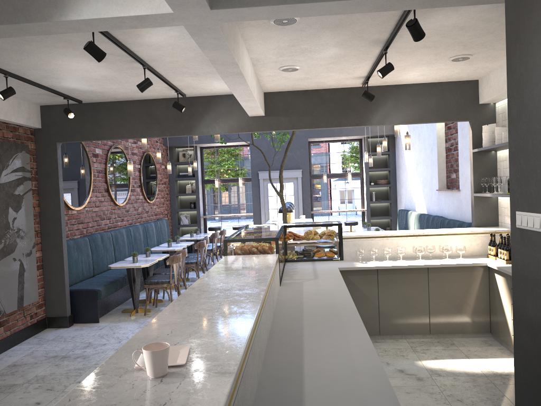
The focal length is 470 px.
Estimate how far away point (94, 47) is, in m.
3.308
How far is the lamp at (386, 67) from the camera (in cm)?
429.0
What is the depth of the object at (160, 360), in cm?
164.4
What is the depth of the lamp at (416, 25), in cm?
319.7
